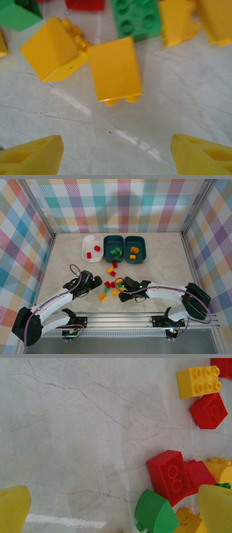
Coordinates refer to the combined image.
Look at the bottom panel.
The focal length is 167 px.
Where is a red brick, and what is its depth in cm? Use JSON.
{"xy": [169, 475], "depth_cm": 16.9}
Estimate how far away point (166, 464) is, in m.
0.168
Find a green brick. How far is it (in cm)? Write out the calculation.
Location: (154, 512)
Edges: (134, 511), (173, 511)
Apparent size = 173 - 134 = 39 px
Physical size ~ 3.9 cm
Distance = focal length * physical size / apparent size = 167 * 3.9 / 39 = 16.7 cm
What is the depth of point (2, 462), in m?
0.124
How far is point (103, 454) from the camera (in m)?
0.159
